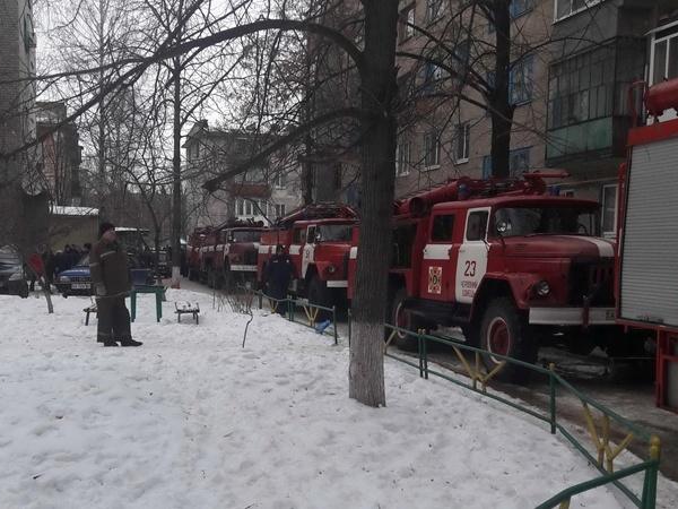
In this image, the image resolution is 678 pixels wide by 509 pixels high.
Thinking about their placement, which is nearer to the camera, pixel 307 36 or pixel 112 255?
pixel 307 36

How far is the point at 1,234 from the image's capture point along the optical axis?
15068mm

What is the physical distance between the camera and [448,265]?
32.9 ft

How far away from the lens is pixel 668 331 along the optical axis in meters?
6.07

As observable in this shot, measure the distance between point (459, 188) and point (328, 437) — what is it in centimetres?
573

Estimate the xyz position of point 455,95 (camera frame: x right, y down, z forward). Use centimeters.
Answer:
(160, -217, 898)

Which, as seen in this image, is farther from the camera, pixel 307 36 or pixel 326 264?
pixel 326 264

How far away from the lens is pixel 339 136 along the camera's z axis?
26.2 ft

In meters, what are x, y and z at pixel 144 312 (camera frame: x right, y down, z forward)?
(-4.48, 1.34, 14.89)

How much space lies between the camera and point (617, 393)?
8.35 meters

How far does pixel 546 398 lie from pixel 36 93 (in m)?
6.42

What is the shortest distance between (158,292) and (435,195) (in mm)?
5870

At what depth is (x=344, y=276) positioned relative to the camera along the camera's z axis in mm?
14154

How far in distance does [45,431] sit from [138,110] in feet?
11.2

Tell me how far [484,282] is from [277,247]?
7840mm

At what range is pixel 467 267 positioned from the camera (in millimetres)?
9529

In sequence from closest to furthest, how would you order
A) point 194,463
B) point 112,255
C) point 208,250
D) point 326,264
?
point 194,463
point 112,255
point 326,264
point 208,250

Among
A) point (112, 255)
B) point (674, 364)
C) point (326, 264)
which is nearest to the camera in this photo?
point (674, 364)

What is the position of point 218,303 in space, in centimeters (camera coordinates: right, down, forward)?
(-296, 121, 1598)

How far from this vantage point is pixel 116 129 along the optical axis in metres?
7.29

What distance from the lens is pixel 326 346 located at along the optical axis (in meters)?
10.0

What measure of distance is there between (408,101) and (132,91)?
2773 mm

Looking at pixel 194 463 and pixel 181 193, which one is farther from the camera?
pixel 181 193
